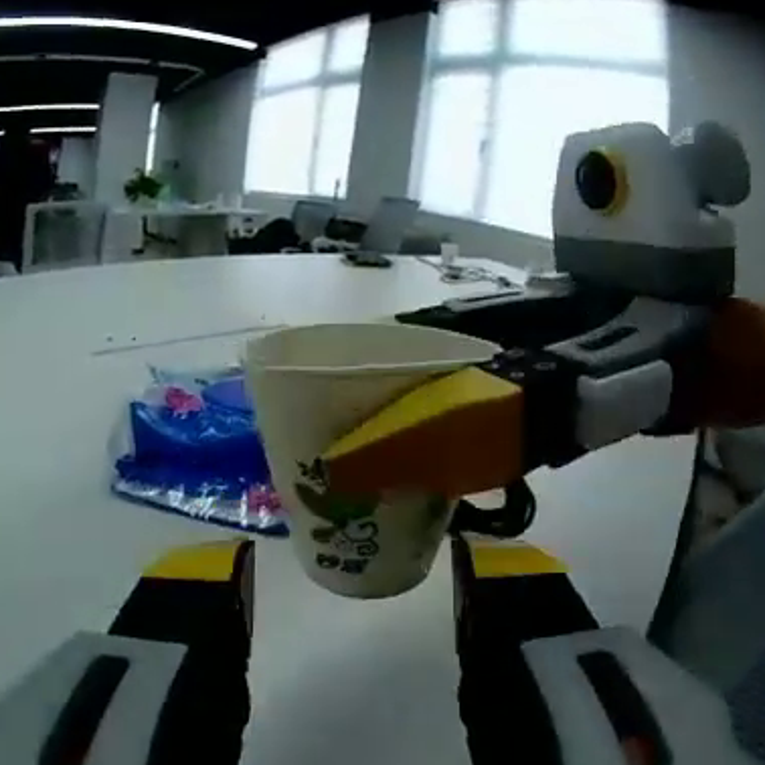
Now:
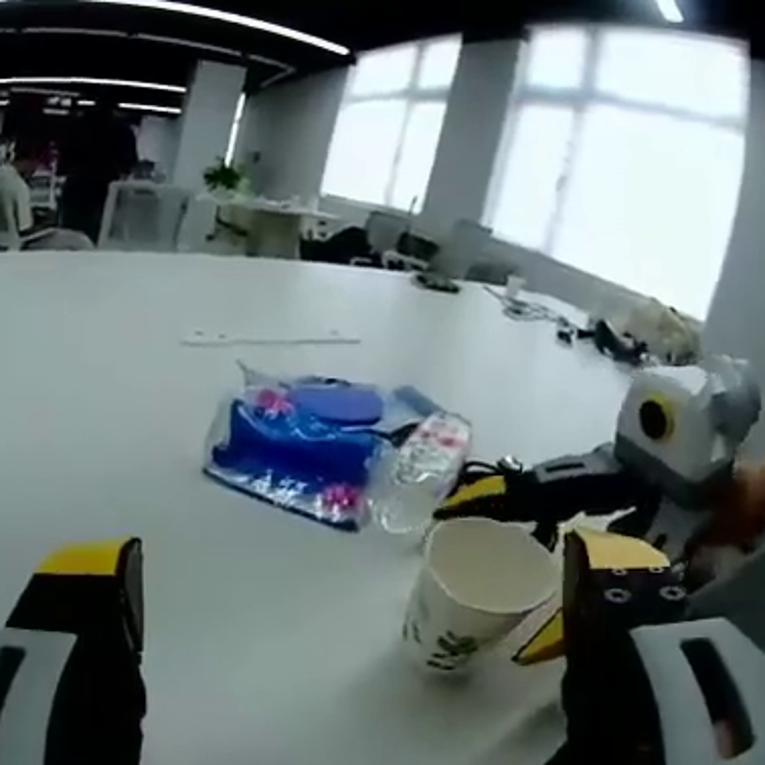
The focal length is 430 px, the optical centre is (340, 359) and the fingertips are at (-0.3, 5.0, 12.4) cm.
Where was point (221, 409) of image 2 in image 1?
[122, 416]
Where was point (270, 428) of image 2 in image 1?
[178, 429]
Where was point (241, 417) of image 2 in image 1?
[143, 421]
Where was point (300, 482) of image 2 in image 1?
[219, 486]
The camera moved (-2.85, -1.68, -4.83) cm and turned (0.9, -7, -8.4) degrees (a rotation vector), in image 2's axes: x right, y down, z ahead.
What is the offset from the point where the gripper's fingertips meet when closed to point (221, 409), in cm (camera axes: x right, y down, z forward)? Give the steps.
Same point in image 1: (122, 416)
Lens distortion: too large to triangulate
Estimated depth: about 34.8 cm
Right of the camera: about -9.9 cm
Down from the camera: about 4.2 cm
Offset = (right, down, depth) - fingertips = (-9.9, 4.2, 34.8) - (-0.3, 5.0, 12.4) = (-9.6, -0.8, 22.4) cm
Between the fingers? no
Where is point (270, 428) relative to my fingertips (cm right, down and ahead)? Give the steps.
Same point in image 1: (178, 429)
Lens distortion: too large to triangulate
Estimated depth: about 34.9 cm
Right of the camera: about -5.8 cm
Down from the camera: about 5.7 cm
Offset = (right, down, depth) - fingertips = (-5.8, 5.7, 34.9) - (-0.3, 5.0, 12.4) = (-5.5, 0.7, 22.5) cm
Between the fingers? no
